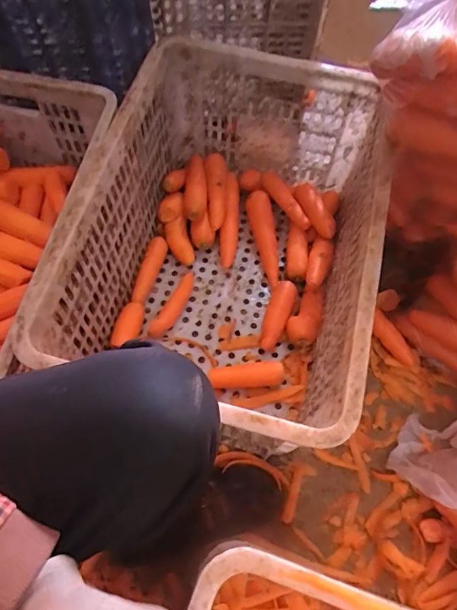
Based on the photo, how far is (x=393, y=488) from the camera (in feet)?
2.195

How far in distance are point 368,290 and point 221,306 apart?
1.014 feet

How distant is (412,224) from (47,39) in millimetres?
626

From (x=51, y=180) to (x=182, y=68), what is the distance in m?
0.262

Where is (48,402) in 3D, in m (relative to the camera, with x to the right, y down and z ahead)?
(-0.119, 0.064, 0.299)

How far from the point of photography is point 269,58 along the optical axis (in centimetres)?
64.5

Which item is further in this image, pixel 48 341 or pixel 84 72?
pixel 84 72

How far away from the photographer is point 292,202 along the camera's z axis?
2.552 feet

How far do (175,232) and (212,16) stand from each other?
349 mm

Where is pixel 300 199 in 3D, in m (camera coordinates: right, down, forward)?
(0.122, -0.179, 0.769)

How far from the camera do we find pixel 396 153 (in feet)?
1.919

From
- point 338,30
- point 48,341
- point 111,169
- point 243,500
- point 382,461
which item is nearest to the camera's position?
point 48,341

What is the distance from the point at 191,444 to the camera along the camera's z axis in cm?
30.1

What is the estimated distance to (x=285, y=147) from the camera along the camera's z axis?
0.763 meters

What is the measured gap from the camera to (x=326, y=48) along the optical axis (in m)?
1.187

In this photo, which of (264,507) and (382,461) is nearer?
(264,507)

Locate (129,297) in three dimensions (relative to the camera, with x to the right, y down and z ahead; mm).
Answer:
(-160, -12, 734)

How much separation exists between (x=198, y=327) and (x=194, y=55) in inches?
15.82

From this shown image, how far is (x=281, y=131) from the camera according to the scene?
28.71 inches

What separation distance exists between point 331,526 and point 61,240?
0.527 metres

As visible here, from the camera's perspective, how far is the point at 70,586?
261mm

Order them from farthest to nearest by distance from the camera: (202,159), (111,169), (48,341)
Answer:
1. (202,159)
2. (111,169)
3. (48,341)

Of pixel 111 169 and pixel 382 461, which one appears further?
pixel 382 461
